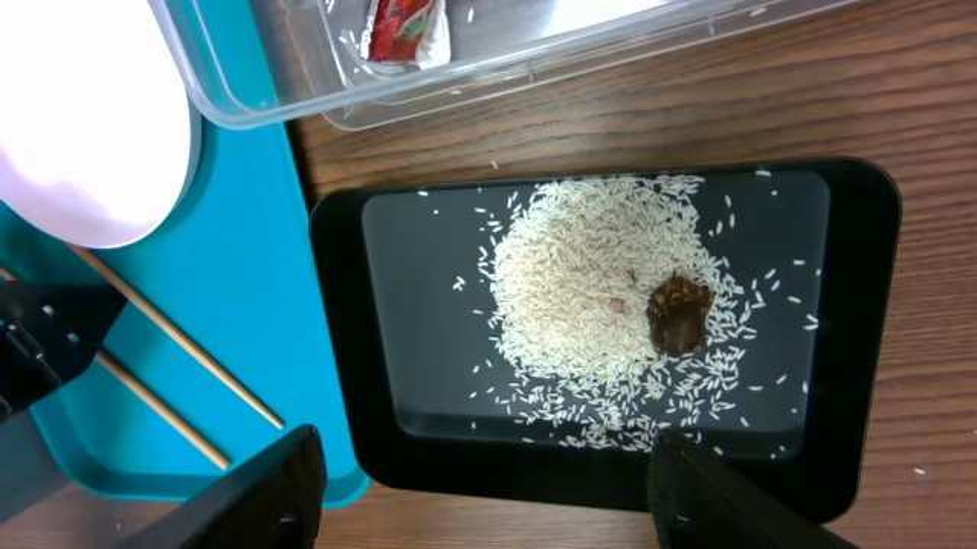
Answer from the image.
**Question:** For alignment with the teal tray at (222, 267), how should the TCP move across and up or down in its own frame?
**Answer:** Left by 17.8 centimeters, then down by 6.3 centimeters

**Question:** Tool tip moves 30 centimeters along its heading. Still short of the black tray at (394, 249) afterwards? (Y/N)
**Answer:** N

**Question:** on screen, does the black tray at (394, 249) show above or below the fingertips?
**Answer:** Above

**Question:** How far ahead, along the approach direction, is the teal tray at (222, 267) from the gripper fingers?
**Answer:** Roughly 23.0 centimeters

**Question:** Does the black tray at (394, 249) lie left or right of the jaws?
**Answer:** Left

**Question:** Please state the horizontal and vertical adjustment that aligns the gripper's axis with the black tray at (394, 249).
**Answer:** Left by 5.5 centimeters, then down by 3.9 centimeters

